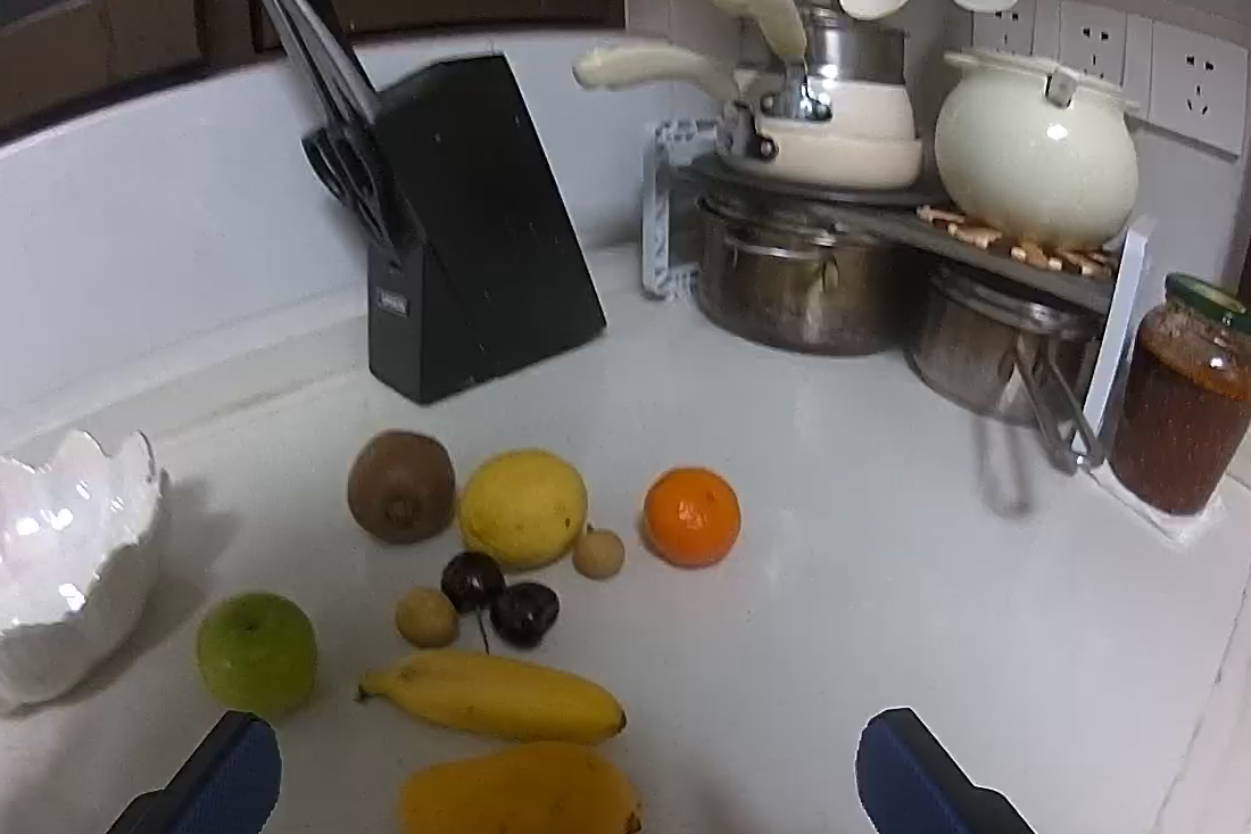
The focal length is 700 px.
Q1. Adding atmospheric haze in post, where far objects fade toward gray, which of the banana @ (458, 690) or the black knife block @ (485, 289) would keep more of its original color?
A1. the banana

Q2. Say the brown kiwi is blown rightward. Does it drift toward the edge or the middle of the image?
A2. the middle

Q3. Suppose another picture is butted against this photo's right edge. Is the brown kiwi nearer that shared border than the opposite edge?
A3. no

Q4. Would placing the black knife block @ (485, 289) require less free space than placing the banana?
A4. no

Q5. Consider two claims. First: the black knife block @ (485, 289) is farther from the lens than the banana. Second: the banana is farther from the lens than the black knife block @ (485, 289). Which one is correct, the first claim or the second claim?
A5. the first claim

